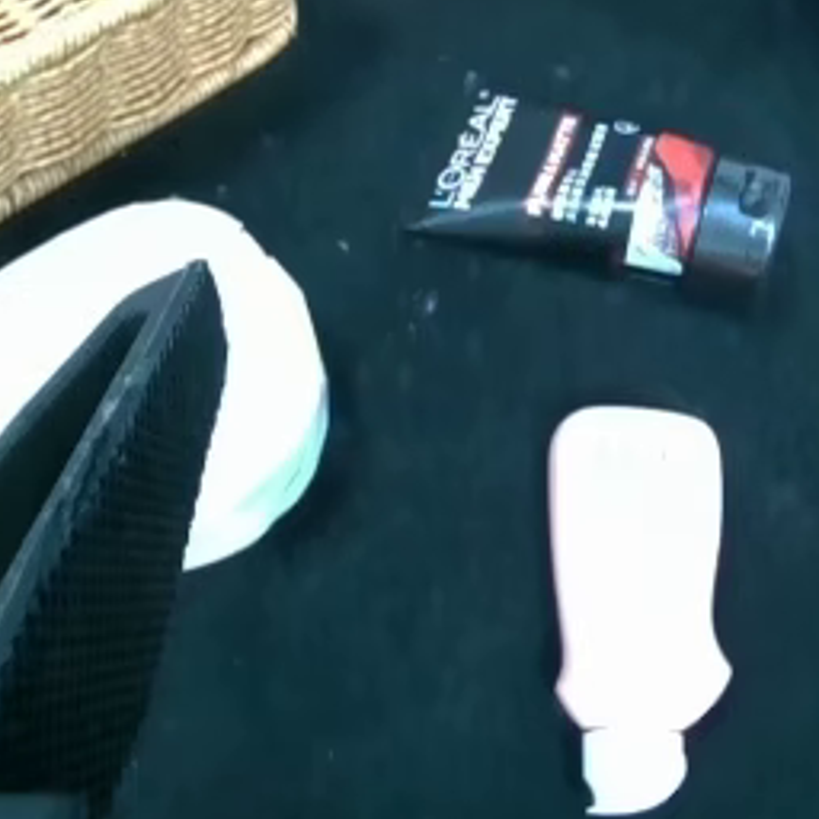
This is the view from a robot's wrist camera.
The pink bottle is approximately 0.047 m in width.
Based on the photo, the length of the pink bottle is estimated at 0.114 m.
The depth of the pink bottle is 0.303 m.
The z-distance from the camera to the container is 0.291 m.
